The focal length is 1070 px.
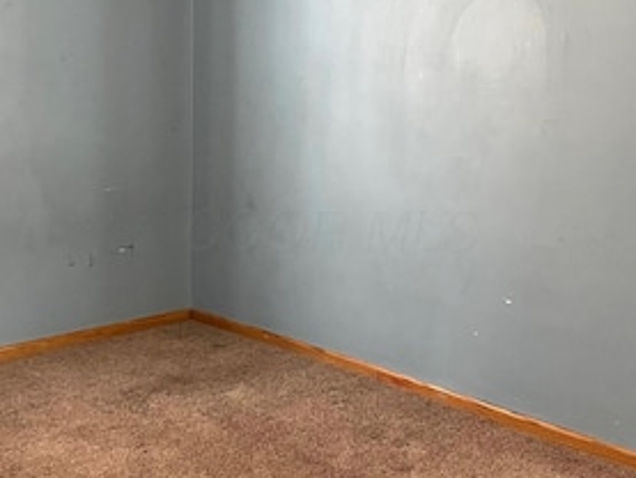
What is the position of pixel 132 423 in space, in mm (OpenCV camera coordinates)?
(-583, 579, 3374)

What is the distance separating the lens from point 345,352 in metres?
3.95

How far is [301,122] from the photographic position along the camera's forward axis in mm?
3984

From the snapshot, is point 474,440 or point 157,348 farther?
point 157,348

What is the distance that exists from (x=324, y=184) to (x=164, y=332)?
97cm

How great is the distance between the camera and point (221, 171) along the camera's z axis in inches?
171

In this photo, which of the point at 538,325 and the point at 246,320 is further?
the point at 246,320

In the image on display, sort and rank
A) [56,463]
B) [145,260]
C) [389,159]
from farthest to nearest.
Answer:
[145,260]
[389,159]
[56,463]

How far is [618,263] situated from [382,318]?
3.20ft

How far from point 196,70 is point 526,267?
5.67 feet

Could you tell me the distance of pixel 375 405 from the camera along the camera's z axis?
3579 millimetres

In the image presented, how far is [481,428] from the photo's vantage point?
341 cm

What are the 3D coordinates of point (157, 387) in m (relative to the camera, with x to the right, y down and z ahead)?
(-0.55, 0.51, 3.71)

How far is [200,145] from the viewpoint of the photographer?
4397 mm

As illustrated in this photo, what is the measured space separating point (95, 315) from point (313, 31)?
1.41 m

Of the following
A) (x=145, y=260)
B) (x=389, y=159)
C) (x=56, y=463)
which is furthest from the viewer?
(x=145, y=260)

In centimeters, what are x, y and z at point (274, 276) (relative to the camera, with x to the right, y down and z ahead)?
(-17, 15, 419)

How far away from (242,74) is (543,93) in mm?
1388

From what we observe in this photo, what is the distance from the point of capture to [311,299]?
13.3ft

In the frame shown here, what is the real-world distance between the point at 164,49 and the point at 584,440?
2226 mm

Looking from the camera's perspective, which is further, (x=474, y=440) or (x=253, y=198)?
(x=253, y=198)

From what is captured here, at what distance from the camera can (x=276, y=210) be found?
414 centimetres

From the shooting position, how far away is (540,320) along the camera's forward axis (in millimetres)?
3320
